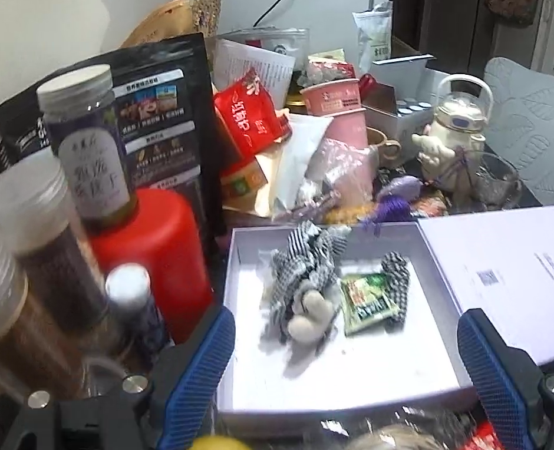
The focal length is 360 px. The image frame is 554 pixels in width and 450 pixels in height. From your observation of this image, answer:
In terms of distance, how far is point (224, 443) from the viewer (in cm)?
23.3

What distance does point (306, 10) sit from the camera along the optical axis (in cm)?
87.3

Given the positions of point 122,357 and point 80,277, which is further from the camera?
point 122,357

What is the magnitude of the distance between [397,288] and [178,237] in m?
0.235

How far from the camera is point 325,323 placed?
13.40 inches

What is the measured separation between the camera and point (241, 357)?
34.7cm

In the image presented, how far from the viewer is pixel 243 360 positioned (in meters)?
0.343

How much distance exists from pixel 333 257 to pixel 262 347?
0.119m

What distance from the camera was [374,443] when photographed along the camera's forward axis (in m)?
0.223

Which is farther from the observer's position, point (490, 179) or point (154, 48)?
point (490, 179)

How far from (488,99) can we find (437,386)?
43.9 cm

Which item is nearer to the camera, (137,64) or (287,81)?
(137,64)

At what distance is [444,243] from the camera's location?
37.6 cm

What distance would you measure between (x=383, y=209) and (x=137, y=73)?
1.027 ft

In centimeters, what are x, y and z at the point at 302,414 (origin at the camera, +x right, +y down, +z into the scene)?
(1.4, 14.3, 24.7)

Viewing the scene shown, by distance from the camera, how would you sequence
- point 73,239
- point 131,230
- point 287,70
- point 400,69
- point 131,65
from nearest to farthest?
point 73,239, point 131,230, point 131,65, point 287,70, point 400,69

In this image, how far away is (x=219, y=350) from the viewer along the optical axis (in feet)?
0.348

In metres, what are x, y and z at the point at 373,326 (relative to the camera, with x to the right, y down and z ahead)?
(0.100, 0.109, 0.365)

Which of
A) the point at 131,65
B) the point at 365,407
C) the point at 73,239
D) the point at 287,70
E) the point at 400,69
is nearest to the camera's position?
the point at 73,239

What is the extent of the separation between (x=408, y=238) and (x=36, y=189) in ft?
1.281

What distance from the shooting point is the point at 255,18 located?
891 millimetres

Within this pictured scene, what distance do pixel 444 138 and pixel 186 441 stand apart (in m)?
0.551

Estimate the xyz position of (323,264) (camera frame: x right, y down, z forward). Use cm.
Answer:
(4.5, 3.9, 34.7)
